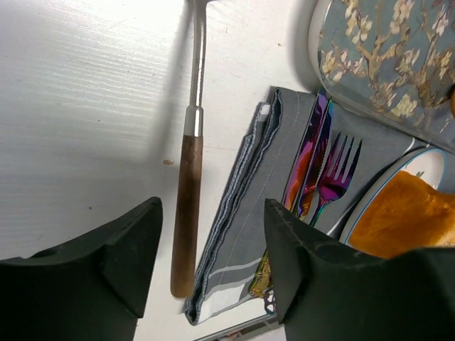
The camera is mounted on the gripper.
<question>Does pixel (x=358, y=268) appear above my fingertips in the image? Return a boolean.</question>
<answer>False.</answer>
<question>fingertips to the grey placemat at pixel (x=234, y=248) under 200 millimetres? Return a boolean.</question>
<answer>True</answer>
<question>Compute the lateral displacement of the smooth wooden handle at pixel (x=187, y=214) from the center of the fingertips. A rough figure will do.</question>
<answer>Left 13 millimetres.</answer>
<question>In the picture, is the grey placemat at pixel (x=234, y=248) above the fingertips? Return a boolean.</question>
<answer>False.</answer>
